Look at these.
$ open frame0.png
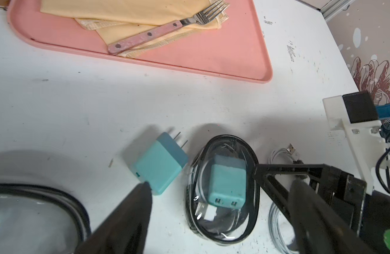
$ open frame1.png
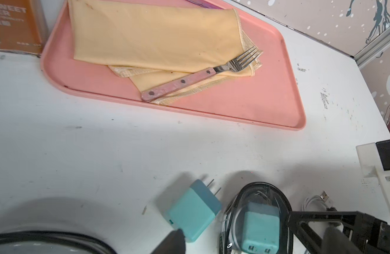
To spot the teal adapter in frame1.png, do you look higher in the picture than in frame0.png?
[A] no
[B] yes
A
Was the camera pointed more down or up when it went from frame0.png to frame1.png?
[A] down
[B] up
B
